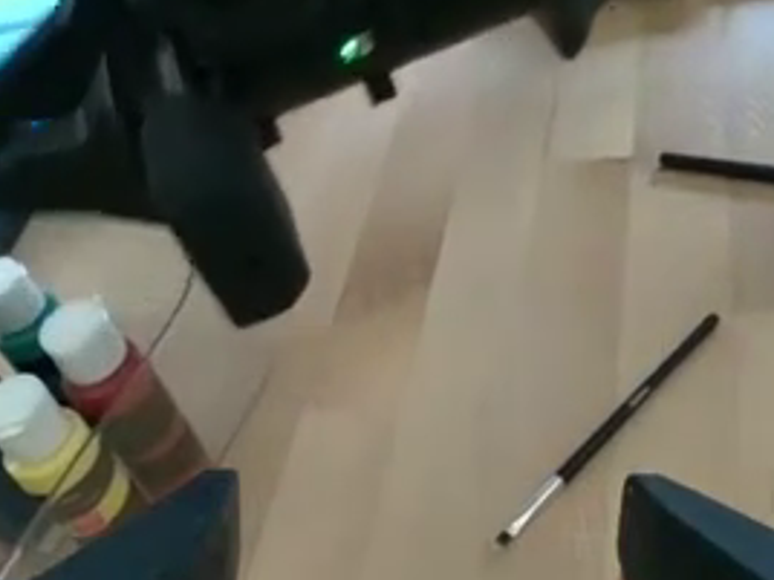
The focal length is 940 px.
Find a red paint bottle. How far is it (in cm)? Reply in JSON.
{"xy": [116, 393], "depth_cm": 37.0}
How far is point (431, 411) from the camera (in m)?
0.413
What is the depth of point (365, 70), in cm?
29.4
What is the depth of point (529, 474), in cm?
37.7
